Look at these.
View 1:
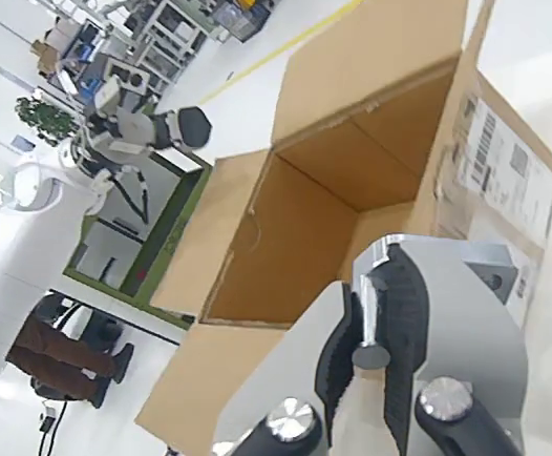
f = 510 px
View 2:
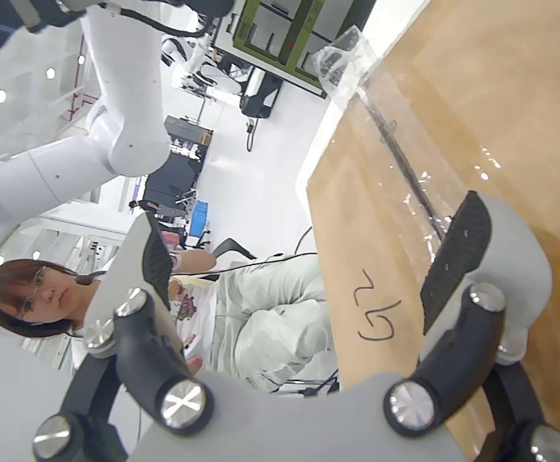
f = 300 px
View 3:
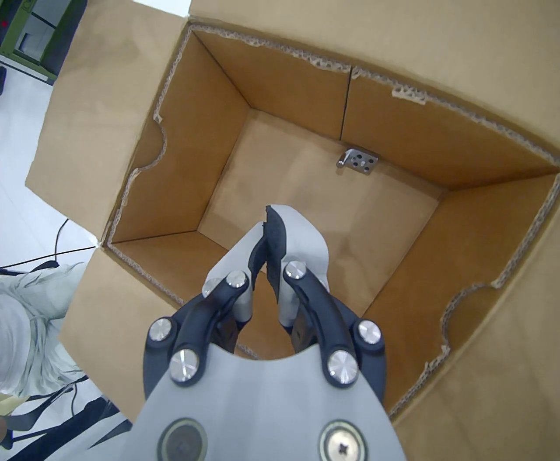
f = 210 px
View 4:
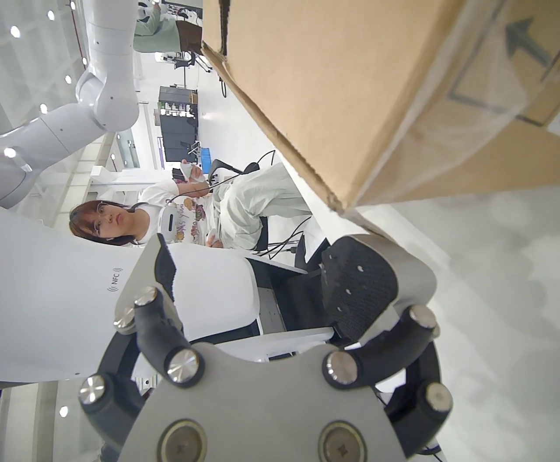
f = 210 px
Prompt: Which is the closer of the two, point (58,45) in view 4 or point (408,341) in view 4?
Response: point (408,341) in view 4

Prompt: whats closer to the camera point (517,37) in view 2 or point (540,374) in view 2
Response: point (540,374) in view 2

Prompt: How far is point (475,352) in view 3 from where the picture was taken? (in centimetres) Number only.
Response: 11

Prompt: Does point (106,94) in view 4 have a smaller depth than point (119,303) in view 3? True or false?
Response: False.

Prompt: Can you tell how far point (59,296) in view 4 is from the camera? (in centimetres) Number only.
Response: 26

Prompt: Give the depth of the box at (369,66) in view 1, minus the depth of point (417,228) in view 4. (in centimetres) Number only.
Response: 31

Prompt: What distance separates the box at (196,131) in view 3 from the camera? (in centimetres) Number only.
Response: 25

